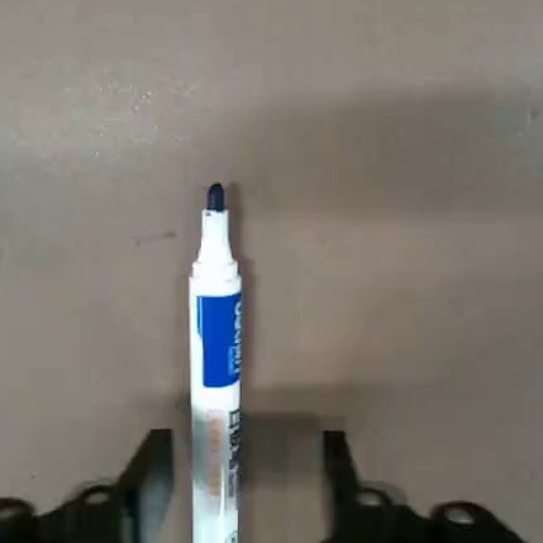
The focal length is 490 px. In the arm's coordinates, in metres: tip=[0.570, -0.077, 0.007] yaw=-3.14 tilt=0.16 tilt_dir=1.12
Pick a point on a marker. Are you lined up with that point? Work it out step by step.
Marker: pixel (218, 390)
Where the gripper would land: (251, 438)
Gap right in the picture ≈ -0.007 m
Gap up in the picture ≈ 0.025 m
Picture right, in the arm's axes = (cos(yaw), sin(yaw)) = (cos(-3.14), sin(-3.14)) = (-1.000, -0.002)
Picture up, in the arm's axes = (-sin(yaw), cos(yaw)) = (0.002, -1.000)
Move = gap right * picture right + gap up * picture up = -0.007 * (-1.000, -0.002) + 0.025 * (0.002, -1.000) = (0.007, -0.025) m
New position = tip + move = (0.570, -0.077) + (0.007, -0.025) = (0.577, -0.102) m
Distance to move = sqrt(0.007^2 + (-0.025)^2) = 0.026 m
Lined up (within 0.02 m)? 0.026 >= 0.02, so no
